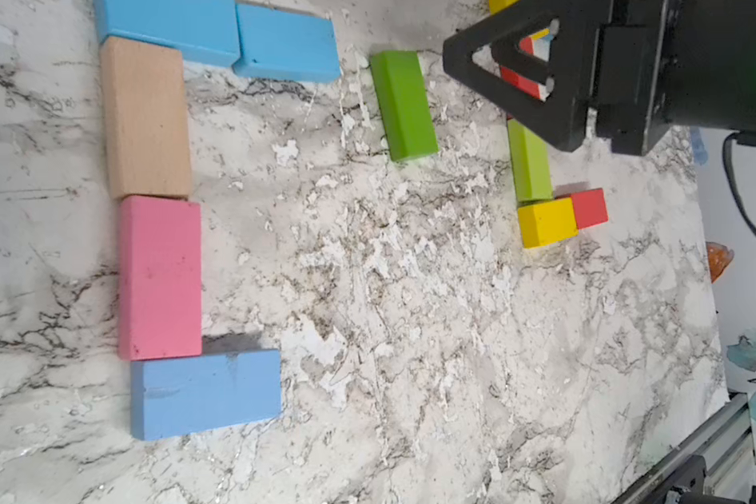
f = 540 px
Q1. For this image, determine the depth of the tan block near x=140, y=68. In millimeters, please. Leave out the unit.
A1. 221

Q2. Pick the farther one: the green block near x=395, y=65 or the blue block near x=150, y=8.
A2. green block

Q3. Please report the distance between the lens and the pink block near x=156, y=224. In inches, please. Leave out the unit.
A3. 8.4

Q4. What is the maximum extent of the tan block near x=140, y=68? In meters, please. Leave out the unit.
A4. 0.060

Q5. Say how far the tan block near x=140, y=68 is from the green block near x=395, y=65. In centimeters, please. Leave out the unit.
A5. 15.1

